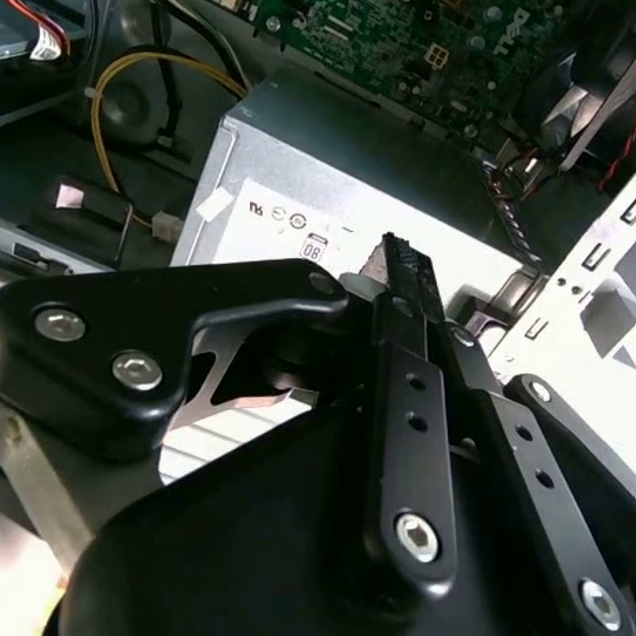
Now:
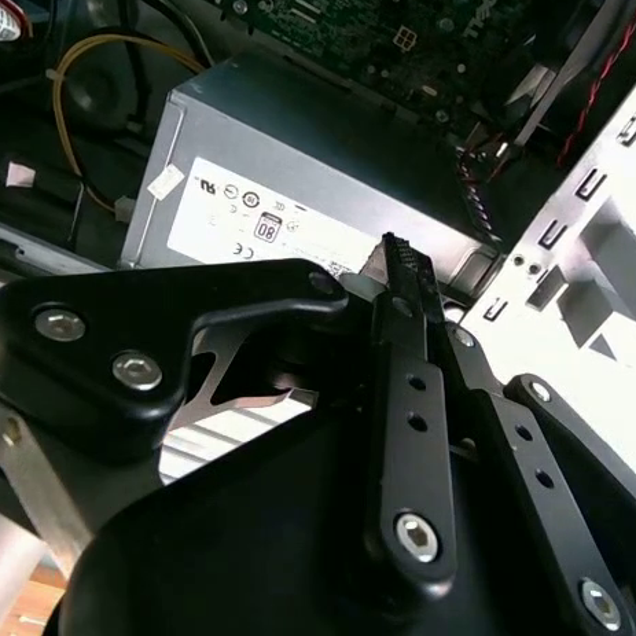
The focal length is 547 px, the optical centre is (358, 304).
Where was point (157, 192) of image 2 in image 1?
[205, 214]
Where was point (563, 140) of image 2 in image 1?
[608, 165]
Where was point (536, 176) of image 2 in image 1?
[575, 197]
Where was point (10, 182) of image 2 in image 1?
[60, 203]
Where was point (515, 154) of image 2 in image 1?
[550, 172]
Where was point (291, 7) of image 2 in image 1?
[324, 24]
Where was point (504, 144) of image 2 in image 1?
[534, 160]
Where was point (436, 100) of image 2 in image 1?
[465, 116]
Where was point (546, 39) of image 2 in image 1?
[586, 63]
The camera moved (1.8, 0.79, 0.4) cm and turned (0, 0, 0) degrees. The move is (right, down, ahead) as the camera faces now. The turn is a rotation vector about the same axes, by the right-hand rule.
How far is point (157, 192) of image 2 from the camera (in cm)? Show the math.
Match in image 1: (205, 214)
Lens distortion: small
With the camera's turn undone = (205, 214) rotated by (0, 0, 0) degrees = (205, 214)
Disparity in x = 205 - 157 = 48 px
Pixels from centre = 205 - 358 = -153 px
Depth = (focal length * move right - pixels from centre * move ahead) / disparity = (547 * 1.8 - (-153) * 0.4) / 48 = (984.6 - (-61.2)) / 48 = 1045.8 / 48 = 21.8 cm
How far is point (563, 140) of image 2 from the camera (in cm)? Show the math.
Match in image 1: (608, 165)
Lens distortion: small
With the camera's turn undone = (608, 165) rotated by (0, 0, 0) degrees = (608, 165)
Disparity in x = 608 - 563 = 45 px
Pixels from centre = 608 - 358 = 250 px
Depth = (focal length * move right - pixels from centre * move ahead) / disparity = (547 * 1.8 - 250 * 0.4) / 45 = (984.6 - 100) / 45 = 884.6 / 45 = 19.7 cm
